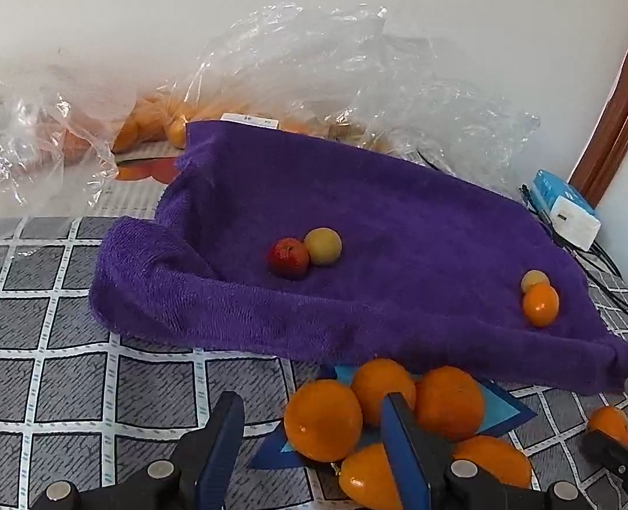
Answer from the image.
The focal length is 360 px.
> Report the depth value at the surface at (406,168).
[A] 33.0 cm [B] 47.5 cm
A
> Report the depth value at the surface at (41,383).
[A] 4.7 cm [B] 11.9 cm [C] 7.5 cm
B
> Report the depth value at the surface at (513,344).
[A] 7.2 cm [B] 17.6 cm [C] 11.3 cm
B
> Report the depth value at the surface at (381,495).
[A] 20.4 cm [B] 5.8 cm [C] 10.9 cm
C
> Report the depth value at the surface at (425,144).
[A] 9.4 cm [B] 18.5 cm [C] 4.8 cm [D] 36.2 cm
D
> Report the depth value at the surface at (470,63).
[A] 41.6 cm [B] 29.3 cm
A
